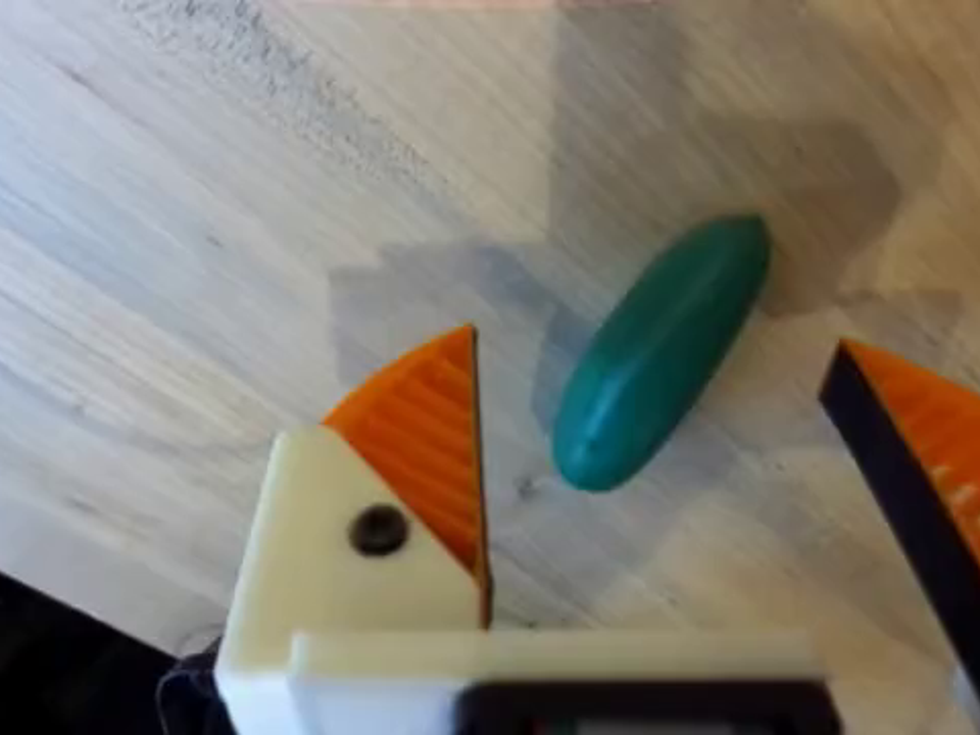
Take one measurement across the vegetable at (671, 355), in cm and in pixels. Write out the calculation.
Physical size ~ 3.2 cm
Edge pixels: (612, 311), (707, 382)
Apparent size = sqrt((707 - 612)**2 + (382 - 311)**2) = 119 px
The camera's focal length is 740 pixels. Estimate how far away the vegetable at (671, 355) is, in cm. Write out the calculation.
Depth = focal length * physical size / apparent size = 740 * 3.2 / 119 = 19.9 cm
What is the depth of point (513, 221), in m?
0.206
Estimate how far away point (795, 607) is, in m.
0.267
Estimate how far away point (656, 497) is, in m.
0.243
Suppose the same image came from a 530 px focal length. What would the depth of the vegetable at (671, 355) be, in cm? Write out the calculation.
Depth = focal length * physical size / apparent size = 530 * 3.2 / 119 = 14.3 cm
